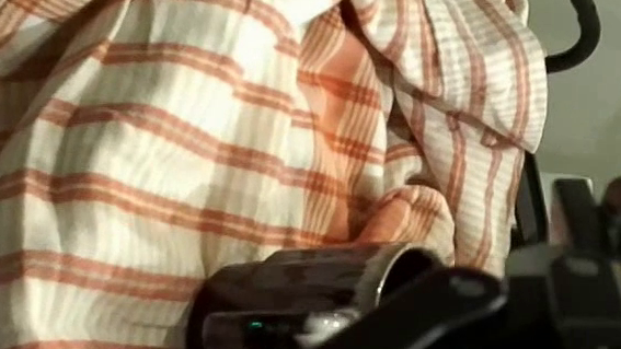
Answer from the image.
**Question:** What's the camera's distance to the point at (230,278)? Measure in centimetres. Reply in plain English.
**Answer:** From the viewpoint of this photo, the point at (230,278) is 33.5 cm away.

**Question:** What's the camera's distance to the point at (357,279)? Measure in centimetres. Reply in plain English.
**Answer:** From the viewpoint of this photo, the point at (357,279) is 29.4 cm away.

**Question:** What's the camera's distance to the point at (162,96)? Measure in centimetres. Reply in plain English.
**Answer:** From the viewpoint of this photo, the point at (162,96) is 30.2 cm away.

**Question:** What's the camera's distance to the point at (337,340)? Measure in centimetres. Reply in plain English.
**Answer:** From the viewpoint of this photo, the point at (337,340) is 10.9 cm away.

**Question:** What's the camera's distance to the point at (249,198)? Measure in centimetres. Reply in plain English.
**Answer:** From the viewpoint of this photo, the point at (249,198) is 35.5 cm away.

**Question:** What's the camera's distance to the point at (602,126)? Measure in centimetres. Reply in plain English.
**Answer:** From the viewpoint of this photo, the point at (602,126) is 195.8 cm away.

